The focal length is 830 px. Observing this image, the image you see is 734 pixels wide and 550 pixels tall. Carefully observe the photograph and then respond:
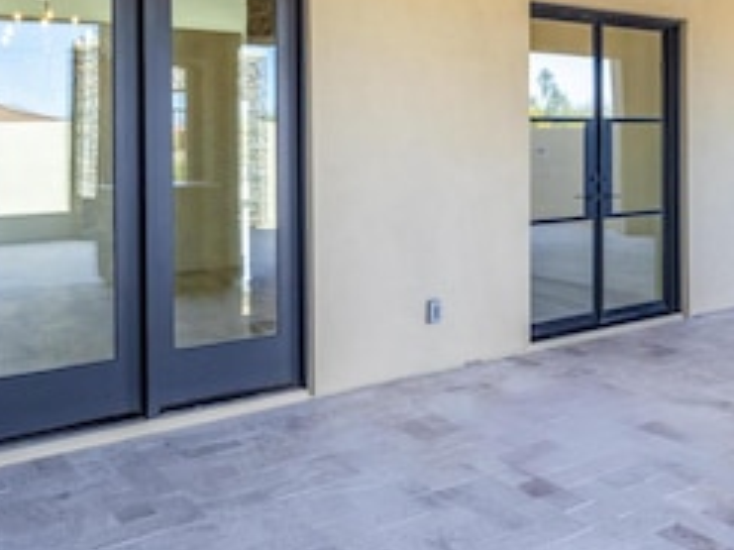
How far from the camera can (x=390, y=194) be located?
488 cm

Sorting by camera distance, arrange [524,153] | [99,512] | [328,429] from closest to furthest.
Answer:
1. [99,512]
2. [328,429]
3. [524,153]

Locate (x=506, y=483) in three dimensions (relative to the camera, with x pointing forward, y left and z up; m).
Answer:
(3.66, -0.58, -0.84)

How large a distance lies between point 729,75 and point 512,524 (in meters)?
4.81

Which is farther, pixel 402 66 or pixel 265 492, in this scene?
pixel 402 66

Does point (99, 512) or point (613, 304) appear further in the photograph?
point (613, 304)

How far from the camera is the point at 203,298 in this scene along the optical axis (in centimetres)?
440

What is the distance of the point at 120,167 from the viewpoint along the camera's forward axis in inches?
158

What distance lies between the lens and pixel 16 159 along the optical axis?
3.77 m

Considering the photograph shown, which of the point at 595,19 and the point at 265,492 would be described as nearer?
the point at 265,492

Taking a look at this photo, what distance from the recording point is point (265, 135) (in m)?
4.46

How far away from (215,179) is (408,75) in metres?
1.35

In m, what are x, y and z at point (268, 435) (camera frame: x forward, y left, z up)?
(4.21, 0.48, -0.75)

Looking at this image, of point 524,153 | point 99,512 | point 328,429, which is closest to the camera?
point 99,512

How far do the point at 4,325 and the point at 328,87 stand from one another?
6.65 feet

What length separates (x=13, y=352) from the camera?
3915 millimetres

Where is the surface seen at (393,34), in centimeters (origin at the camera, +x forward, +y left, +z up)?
(474, -16, 143)

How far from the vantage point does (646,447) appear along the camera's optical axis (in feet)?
13.2

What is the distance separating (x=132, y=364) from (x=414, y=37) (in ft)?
7.97

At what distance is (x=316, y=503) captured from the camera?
3.48 meters

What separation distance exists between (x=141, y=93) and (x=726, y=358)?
13.2 ft

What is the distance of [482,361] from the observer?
17.8 ft

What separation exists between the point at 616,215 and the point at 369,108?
2.48m
